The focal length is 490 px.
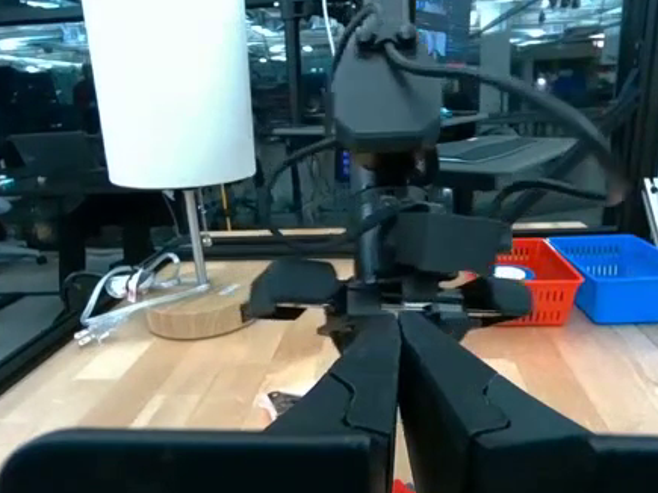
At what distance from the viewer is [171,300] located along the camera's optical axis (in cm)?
56.2

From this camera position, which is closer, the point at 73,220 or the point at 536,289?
the point at 536,289

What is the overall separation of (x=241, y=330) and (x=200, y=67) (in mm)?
280

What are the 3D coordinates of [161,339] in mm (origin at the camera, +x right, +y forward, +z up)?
(-186, 550, -103)

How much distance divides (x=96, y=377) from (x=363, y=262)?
1.065 feet

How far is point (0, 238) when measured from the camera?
3.670m

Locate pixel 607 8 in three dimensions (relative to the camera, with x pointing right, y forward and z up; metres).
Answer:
(1.712, 2.924, 1.465)

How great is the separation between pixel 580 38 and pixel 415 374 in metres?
3.584

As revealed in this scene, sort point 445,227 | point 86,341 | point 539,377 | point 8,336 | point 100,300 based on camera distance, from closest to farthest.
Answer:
point 445,227 < point 539,377 < point 86,341 < point 100,300 < point 8,336

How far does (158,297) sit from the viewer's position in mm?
574

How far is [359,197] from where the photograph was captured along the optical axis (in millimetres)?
322

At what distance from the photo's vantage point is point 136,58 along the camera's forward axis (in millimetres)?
448

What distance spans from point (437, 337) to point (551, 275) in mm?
557

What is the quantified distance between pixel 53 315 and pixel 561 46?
3.454 metres

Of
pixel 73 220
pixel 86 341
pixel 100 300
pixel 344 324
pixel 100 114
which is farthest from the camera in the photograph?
pixel 73 220

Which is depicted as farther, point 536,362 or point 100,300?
point 100,300

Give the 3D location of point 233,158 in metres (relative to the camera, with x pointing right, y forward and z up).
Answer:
(-0.097, 0.506, 0.090)

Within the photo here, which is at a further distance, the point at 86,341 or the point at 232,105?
the point at 86,341

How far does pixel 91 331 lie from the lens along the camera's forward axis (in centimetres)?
55.0

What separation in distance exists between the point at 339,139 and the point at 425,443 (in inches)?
8.60

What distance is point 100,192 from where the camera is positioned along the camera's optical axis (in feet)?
6.502

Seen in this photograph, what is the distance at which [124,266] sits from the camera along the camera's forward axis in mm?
643

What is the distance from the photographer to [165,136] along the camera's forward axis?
0.470 m
